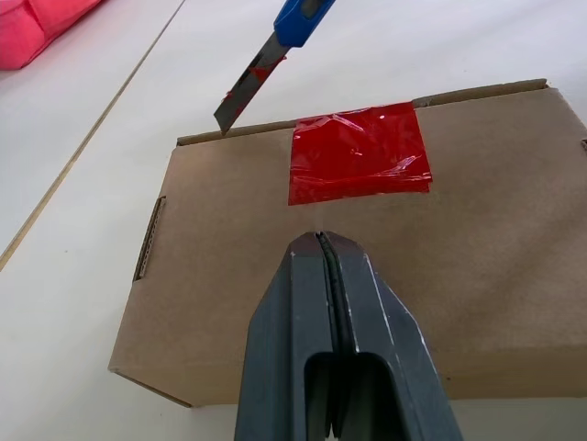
[request] What is the distance between the camera and the point at 160,55? Spell it out.
[reply] Three hundred fifty-six millimetres
[request] What is the distance between the camera and the point at 15,67? Spell it out.
[reply] Four hundred twenty-nine millimetres
[request] Next: the point at 94,125 or the point at 448,118, which is closer to the camera?
[reply] The point at 448,118
[request] What is the distance between the camera and the point at 317,20? Spell it out.
[reply] One hundred twenty-two millimetres
[request] Is the point at 88,20 more in the foreground than the point at 570,326? Write 1 for yes and 0 for no.
[reply] 0
